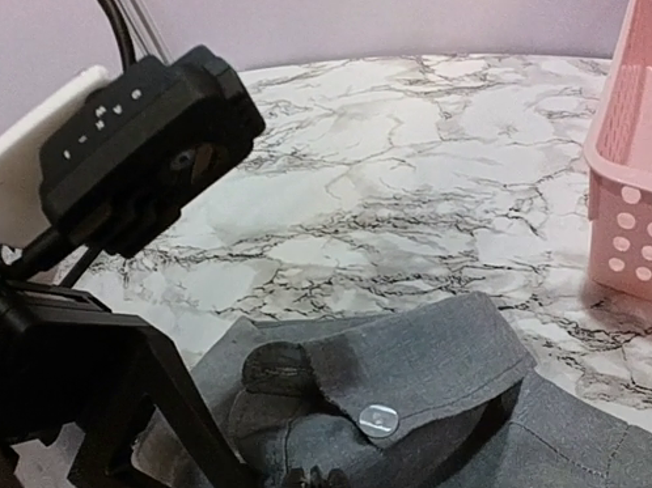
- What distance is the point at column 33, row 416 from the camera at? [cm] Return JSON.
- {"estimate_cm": 11.2}
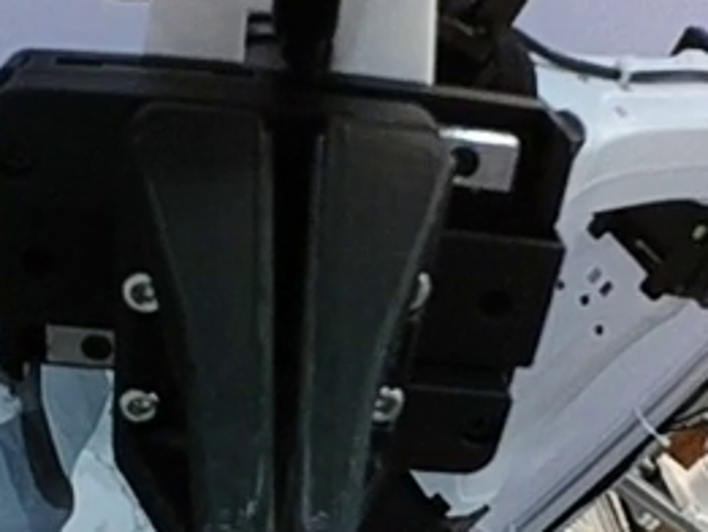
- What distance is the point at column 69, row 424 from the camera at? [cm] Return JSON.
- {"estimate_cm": 57.3}
